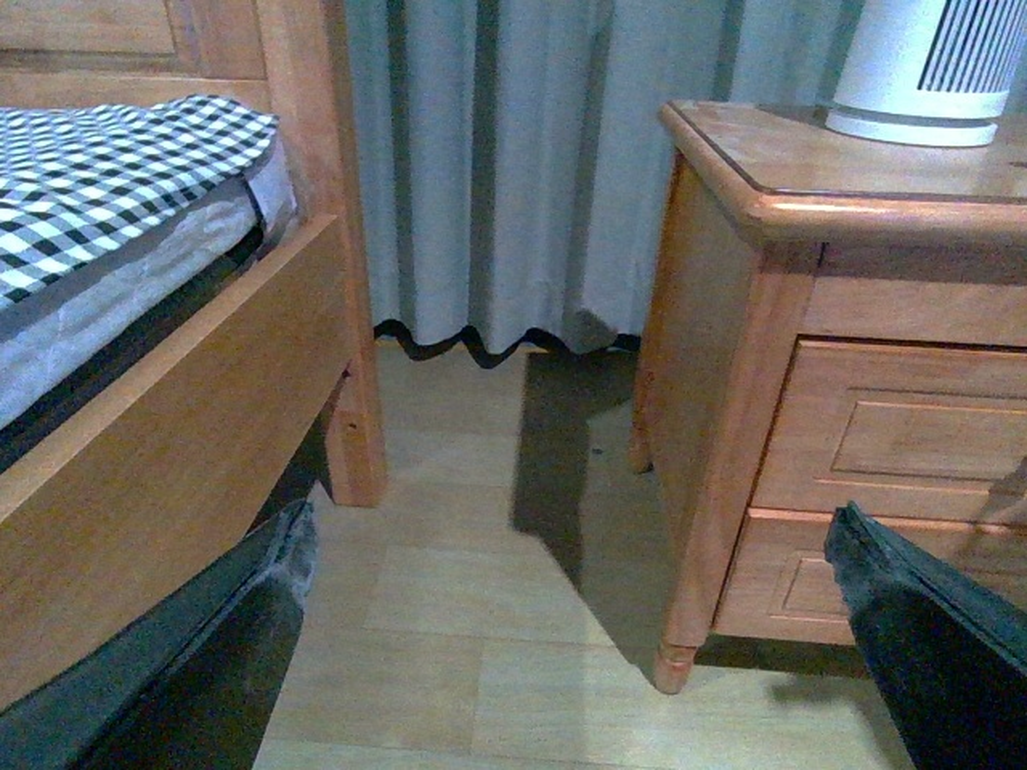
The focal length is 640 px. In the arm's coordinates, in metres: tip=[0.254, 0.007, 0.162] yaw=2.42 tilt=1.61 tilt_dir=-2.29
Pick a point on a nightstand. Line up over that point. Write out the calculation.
Nightstand: at (724, 323)
Going straight down, the gripper lands: below the image
Gap right in the image ≈ 0.144 m
Gap up in the image ≈ 0.342 m
Image right, in the arm's axes = (cos(yaw), sin(yaw)) = (cos(2.42), sin(2.42)) = (-0.751, 0.661)
Image up, in the arm's axes = (-sin(yaw), cos(yaw)) = (-0.661, -0.751)
Move = gap right × image right + gap up × image up = 0.144 × (-0.751, 0.661) + 0.342 × (-0.661, -0.751) = (-0.334, -0.162) m
New position = tip + move = (0.254, 0.007) + (-0.334, -0.162) = (-0.080, -0.155) m
Distance to move = √((-0.334)² + (-0.162)²) = 0.371 m
Lined up already (within 0.02 m)? 0.371 ≥ 0.02, so no
